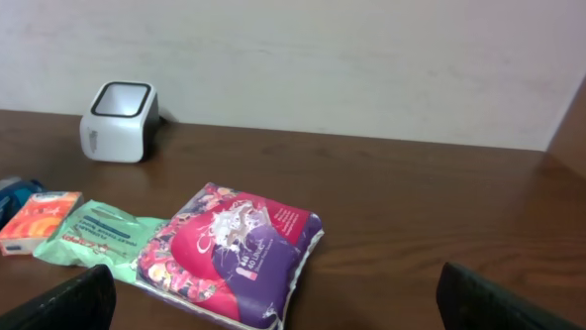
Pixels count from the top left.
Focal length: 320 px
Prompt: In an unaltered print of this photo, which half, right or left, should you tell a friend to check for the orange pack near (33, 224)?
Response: left

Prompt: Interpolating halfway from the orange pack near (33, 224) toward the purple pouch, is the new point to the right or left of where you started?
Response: right

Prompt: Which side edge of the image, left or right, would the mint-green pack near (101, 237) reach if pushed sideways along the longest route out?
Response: right

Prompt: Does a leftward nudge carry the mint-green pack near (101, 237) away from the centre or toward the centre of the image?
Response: away from the centre

